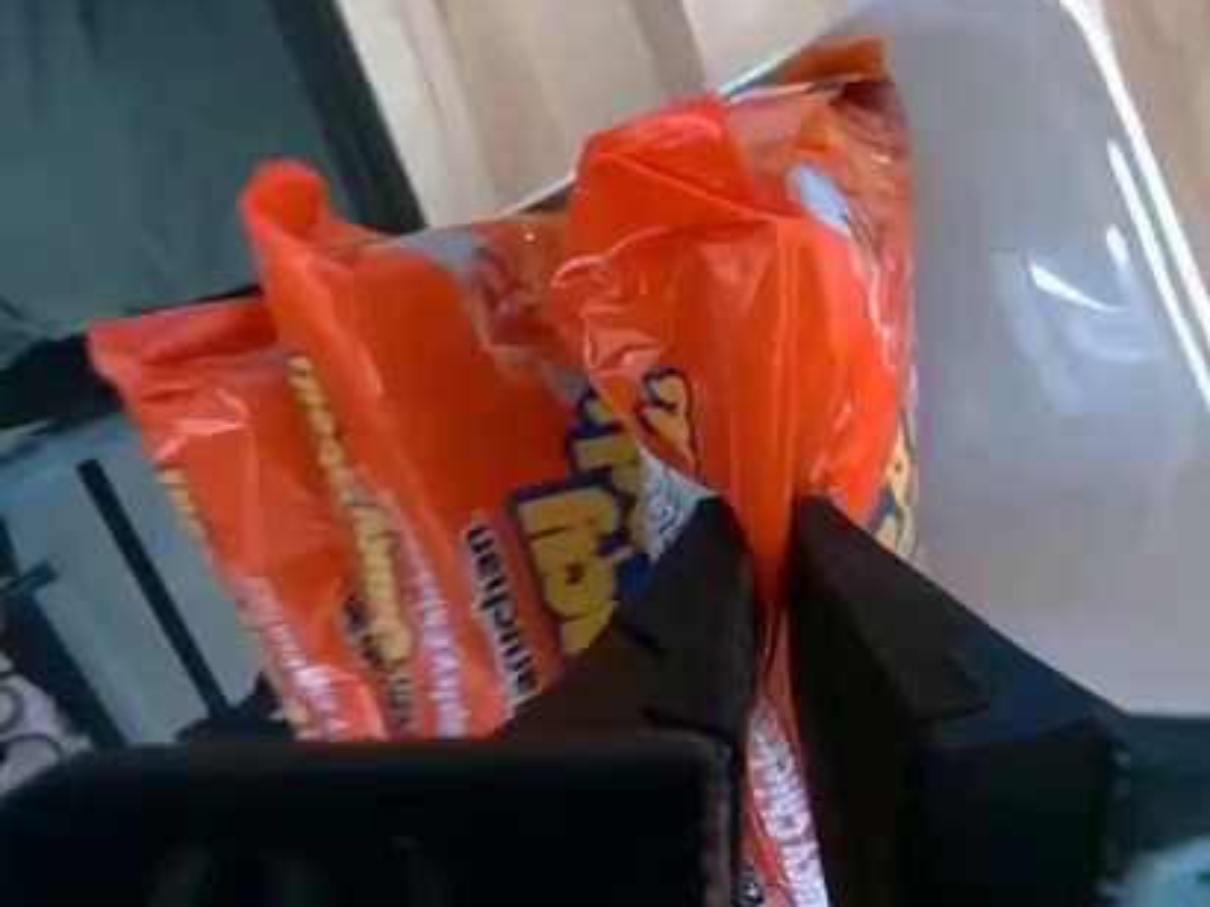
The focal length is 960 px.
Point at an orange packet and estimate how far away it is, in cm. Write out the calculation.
Position in the image: (242, 425)
Edge pixels: (167, 312), (378, 700)
Span in the image = sqrt((378 - 167)**2 + (700 - 312)**2) = 442 px
True span ~ 6.8 cm
Depth = focal length * true span / span in the image = 960 * 6.8 / 442 = 14.8 cm
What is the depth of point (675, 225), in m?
0.103
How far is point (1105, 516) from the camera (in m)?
0.233
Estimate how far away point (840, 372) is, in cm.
10.1
